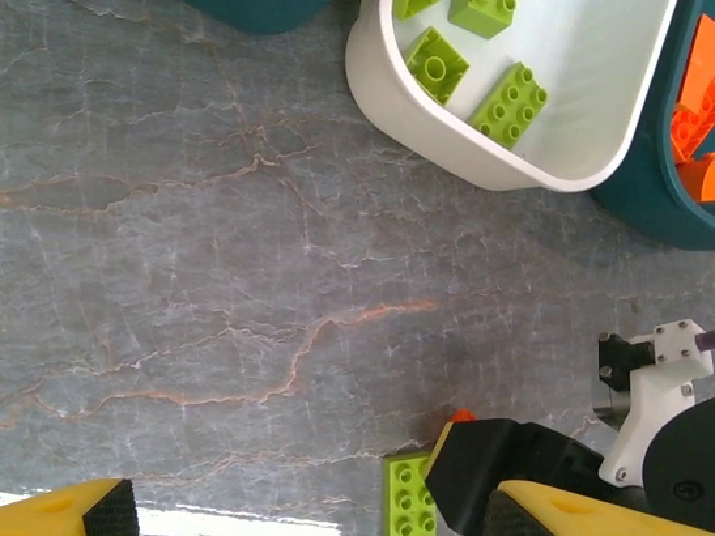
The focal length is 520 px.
Question: Tell me if the gripper is on the right or left side of the white container at x=591, y=51 as shown in the photo.
Options: left | right
Answer: left

Question: vertically in the picture, does the white container at x=591, y=51 go down or up to reach the green brick at x=408, y=502?
Options: down | up
Answer: down

Question: Which way, left or right, should the white container at x=591, y=51 be dragged across the image to reach the green brick at x=408, y=502?
Options: left | right
Answer: left

